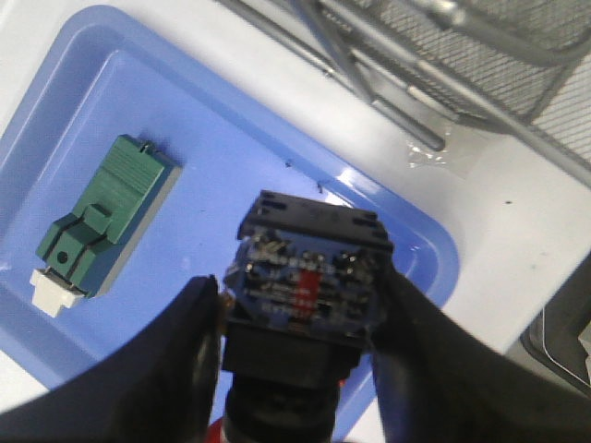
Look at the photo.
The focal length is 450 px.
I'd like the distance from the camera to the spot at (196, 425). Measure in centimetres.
10.1 centimetres

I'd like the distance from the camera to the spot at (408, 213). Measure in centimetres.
28.8 centimetres

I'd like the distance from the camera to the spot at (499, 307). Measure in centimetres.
30.7 centimetres

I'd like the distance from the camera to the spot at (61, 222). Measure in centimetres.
31.8 centimetres

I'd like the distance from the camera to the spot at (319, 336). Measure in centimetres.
10.7 centimetres

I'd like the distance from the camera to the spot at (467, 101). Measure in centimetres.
19.0 centimetres

